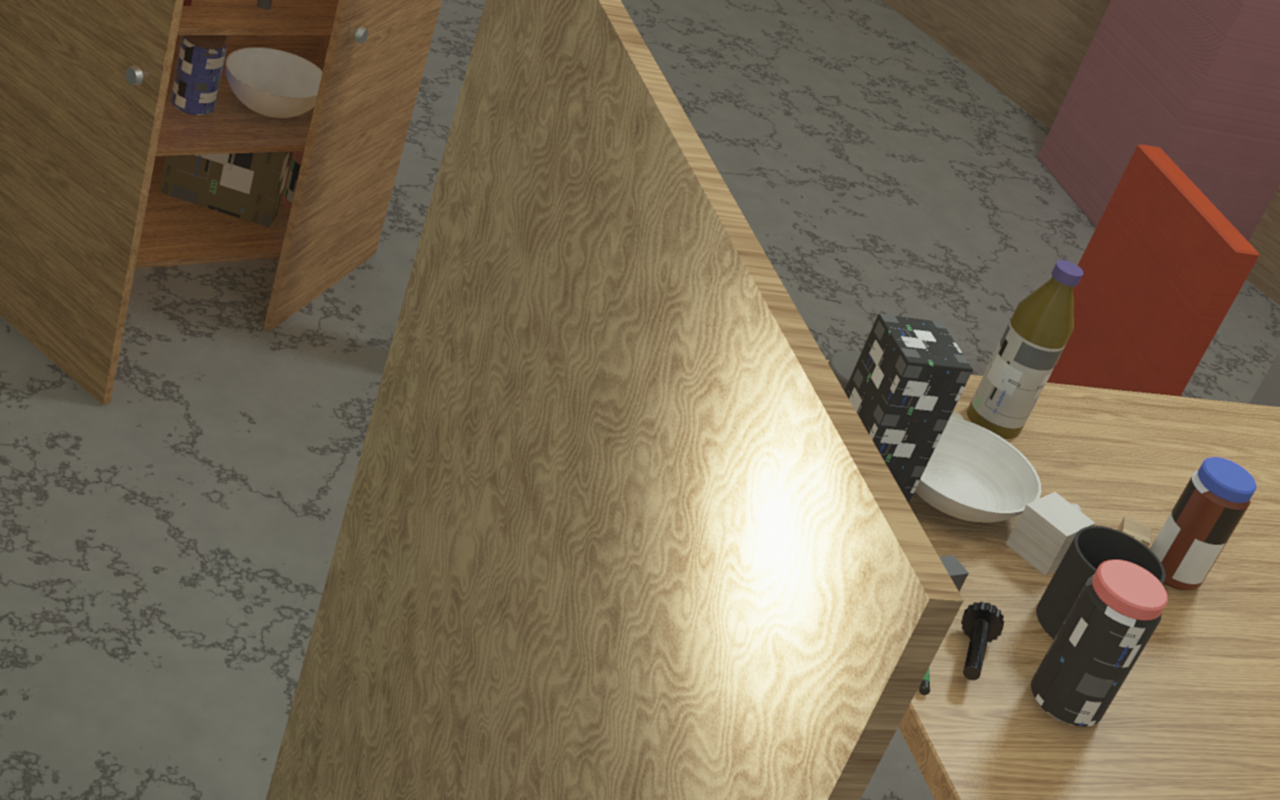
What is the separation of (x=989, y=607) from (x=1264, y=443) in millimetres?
676

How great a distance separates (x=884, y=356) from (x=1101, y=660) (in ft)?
1.109

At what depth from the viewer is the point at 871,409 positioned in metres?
1.762

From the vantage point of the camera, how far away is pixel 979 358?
3894mm

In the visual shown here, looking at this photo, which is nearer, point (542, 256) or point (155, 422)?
point (542, 256)

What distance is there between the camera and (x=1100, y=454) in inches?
82.42

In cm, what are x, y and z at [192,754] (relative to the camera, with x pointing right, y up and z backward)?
(-56.8, -45.0, -239.1)

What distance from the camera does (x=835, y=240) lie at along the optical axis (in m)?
4.140

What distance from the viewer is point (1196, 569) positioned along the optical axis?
189.4 centimetres

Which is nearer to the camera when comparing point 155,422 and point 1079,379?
point 155,422

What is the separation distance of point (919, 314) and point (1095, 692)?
2372mm

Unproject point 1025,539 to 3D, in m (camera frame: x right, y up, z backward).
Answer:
(0.382, -0.138, -1.870)

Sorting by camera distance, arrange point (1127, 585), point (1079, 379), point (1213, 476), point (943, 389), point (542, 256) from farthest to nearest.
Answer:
1. point (1079, 379)
2. point (1213, 476)
3. point (943, 389)
4. point (1127, 585)
5. point (542, 256)

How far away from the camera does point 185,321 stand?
3155mm

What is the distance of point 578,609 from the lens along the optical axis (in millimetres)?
1379

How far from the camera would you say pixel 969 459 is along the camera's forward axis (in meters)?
1.973

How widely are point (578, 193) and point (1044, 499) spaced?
671 mm
